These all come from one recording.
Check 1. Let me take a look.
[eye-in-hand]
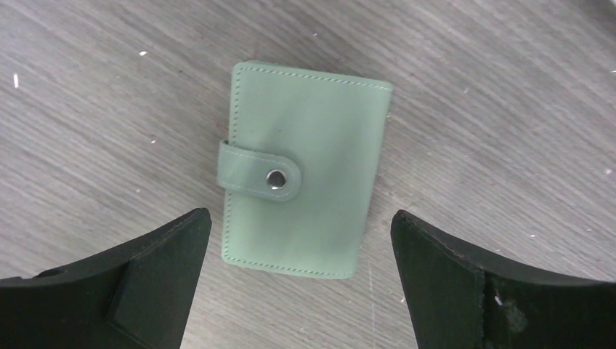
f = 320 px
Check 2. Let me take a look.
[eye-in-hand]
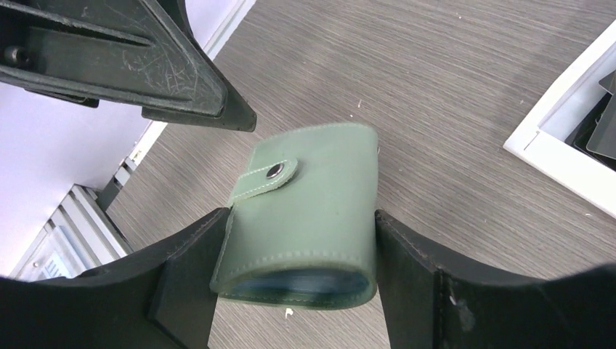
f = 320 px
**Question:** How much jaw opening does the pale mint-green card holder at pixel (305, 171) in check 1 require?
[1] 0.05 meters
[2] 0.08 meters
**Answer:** [2]

